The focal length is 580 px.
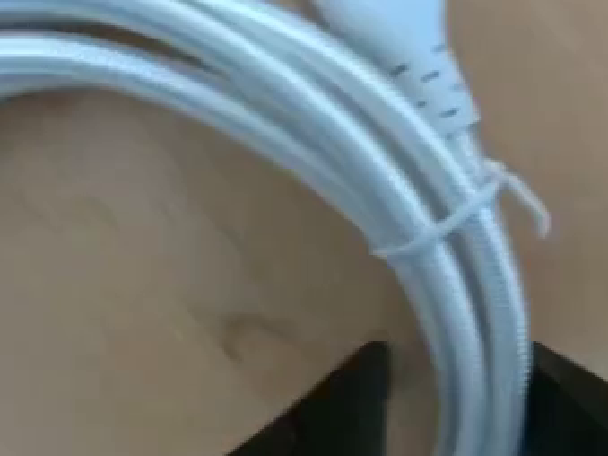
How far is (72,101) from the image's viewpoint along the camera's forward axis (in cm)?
10.5

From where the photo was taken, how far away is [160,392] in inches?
4.40

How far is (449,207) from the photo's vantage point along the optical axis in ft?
0.278

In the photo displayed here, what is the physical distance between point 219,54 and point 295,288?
1.61 inches

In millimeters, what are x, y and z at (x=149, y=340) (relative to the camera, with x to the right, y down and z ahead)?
(-28, 21, 110)

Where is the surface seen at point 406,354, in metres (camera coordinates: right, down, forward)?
(0.018, 0.023, 0.101)

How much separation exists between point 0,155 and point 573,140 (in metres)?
0.095

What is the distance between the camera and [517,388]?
8.5 cm

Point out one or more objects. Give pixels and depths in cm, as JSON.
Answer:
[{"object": "white plug", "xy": [379, 11], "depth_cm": 9.1}]

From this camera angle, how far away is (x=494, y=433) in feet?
0.285

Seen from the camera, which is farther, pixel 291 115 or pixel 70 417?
pixel 70 417

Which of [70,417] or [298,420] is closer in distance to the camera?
[298,420]

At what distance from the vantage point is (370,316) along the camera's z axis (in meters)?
0.104

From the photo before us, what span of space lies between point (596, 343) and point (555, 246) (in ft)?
0.062

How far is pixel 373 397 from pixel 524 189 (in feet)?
0.130

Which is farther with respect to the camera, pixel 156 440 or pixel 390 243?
pixel 156 440

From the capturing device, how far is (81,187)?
105 mm

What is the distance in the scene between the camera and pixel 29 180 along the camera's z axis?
10.7 centimetres
